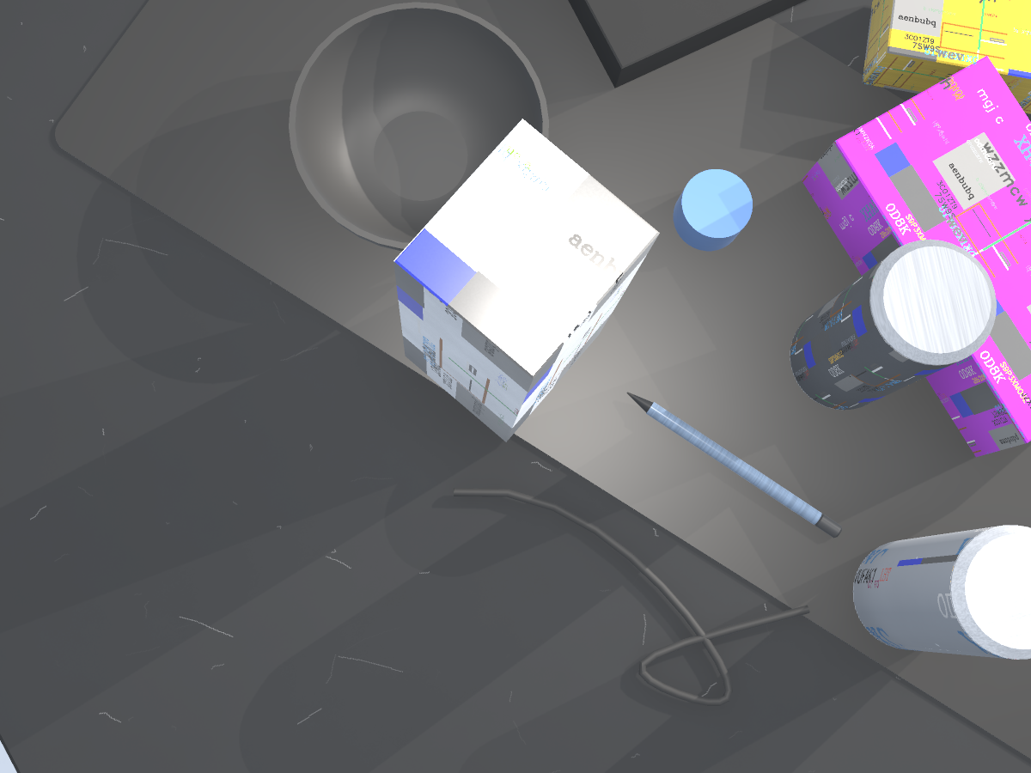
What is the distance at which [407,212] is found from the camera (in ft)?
2.192

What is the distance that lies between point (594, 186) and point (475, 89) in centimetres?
20.7

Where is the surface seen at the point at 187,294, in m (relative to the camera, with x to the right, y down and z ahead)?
(-0.164, -0.046, 0.662)

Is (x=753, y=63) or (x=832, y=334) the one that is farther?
(x=753, y=63)

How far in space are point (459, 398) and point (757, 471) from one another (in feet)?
0.498

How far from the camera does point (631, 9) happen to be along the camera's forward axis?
2.198ft

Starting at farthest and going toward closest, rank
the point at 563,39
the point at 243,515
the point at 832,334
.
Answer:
the point at 563,39, the point at 243,515, the point at 832,334

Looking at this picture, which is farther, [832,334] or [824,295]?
[824,295]

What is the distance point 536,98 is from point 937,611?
0.299 m

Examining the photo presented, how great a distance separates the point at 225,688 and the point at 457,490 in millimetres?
145

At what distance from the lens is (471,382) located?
1.905ft

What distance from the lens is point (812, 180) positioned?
0.676 meters

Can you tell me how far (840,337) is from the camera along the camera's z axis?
0.587 meters

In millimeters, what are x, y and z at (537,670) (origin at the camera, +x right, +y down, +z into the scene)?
(11, 137, 641)

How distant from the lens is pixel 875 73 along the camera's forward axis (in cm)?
68.5

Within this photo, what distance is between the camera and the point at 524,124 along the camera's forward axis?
1.606 feet

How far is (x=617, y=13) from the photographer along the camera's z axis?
669 mm
